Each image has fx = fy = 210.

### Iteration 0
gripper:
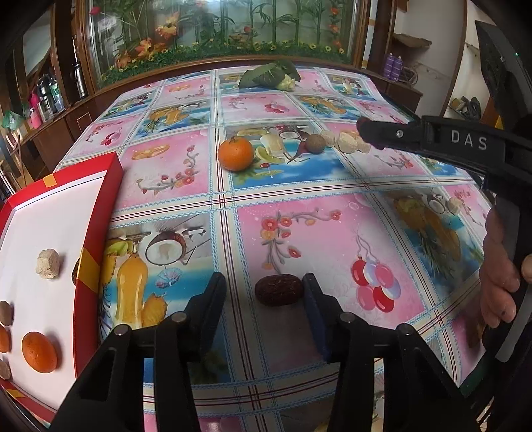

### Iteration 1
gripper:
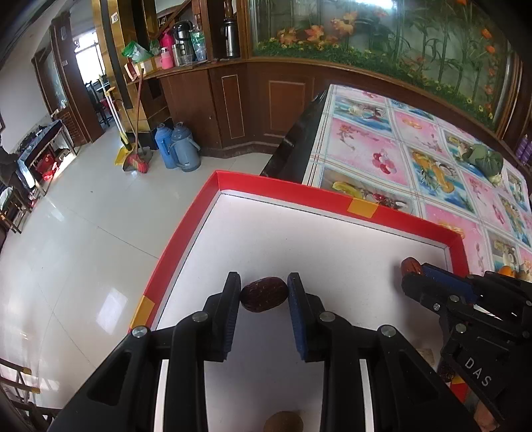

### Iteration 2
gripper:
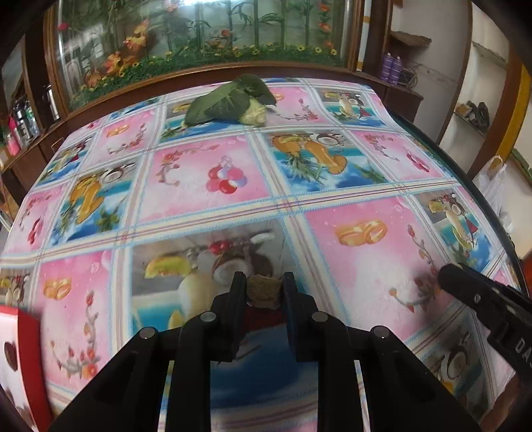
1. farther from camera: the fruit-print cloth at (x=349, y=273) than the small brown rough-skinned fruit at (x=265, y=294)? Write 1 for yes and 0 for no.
1
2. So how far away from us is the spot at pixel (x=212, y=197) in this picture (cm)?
18.1cm
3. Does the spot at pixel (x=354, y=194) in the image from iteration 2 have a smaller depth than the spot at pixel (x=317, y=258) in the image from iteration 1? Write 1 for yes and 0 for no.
0
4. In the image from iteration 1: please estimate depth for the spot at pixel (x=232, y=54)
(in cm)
100.5cm
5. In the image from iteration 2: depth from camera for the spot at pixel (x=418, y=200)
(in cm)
19.0cm
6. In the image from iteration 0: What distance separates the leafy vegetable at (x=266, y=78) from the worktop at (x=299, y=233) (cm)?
38.8cm
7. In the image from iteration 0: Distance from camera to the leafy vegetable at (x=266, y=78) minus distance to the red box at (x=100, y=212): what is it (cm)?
23.0cm
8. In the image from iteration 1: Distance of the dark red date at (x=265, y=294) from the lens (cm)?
11.7cm
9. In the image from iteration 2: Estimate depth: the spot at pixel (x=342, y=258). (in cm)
14.5cm
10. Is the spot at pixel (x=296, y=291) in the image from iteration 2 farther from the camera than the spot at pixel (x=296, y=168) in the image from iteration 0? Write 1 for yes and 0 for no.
0
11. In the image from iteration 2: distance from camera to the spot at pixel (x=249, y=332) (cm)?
11.3cm
